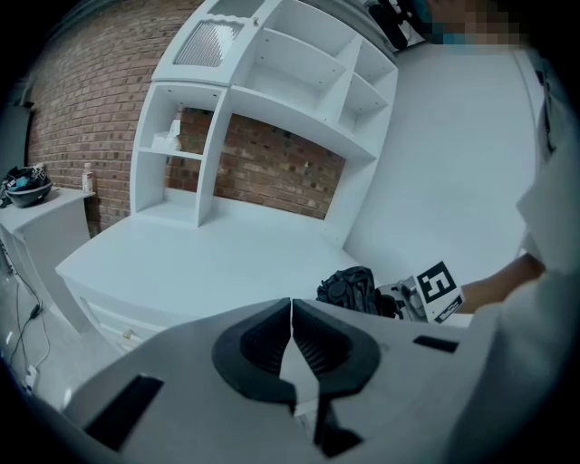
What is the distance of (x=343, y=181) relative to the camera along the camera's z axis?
805 mm

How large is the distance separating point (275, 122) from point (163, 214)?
64.3 cm

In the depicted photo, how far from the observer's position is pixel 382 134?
539 mm

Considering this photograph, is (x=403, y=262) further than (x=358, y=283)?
Yes

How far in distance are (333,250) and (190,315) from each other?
2.113 feet

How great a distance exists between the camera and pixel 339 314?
7.5cm

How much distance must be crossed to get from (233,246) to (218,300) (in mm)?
218

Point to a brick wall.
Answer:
(82, 119)

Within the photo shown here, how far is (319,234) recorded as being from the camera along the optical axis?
0.874 metres

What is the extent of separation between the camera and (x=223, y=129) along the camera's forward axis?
0.465 metres

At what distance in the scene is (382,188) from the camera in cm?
86.2

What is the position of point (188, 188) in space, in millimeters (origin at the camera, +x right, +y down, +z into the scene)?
(-579, -241, 656)

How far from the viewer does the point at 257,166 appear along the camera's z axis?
28.75 inches

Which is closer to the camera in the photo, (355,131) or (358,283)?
(358,283)

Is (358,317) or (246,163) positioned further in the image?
(246,163)

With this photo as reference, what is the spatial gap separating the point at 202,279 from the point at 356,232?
41.57 inches

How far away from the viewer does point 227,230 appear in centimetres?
52.9

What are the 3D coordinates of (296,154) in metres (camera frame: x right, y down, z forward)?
(0.041, -0.467, 0.766)
